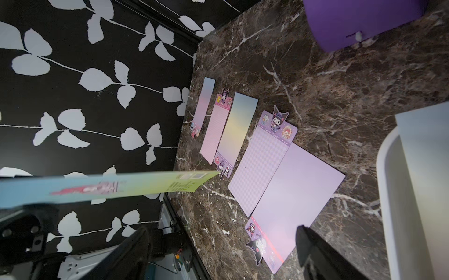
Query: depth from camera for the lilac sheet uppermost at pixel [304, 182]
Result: I'd estimate 262 mm.
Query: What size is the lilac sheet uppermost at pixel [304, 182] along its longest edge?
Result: 201 mm end to end.
